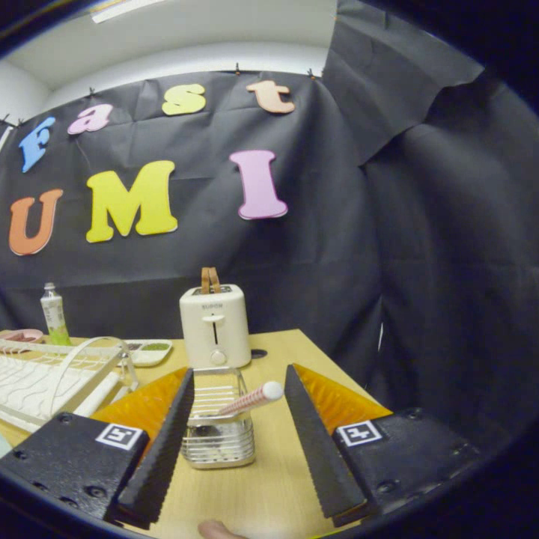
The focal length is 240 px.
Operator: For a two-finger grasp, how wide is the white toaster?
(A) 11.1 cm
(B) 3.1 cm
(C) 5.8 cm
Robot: A
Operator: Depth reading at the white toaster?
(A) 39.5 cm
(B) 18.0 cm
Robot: A
